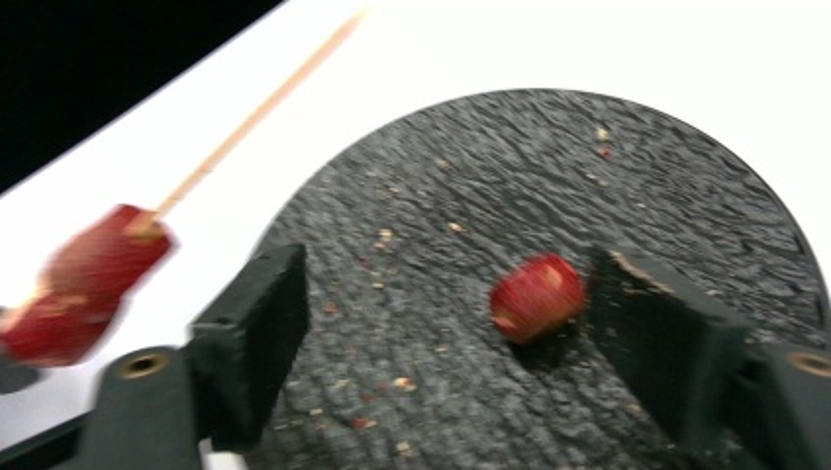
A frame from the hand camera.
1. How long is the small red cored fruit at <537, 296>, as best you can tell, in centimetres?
3.3
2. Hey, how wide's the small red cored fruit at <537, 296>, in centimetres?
2.3
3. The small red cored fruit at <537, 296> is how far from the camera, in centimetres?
13.7
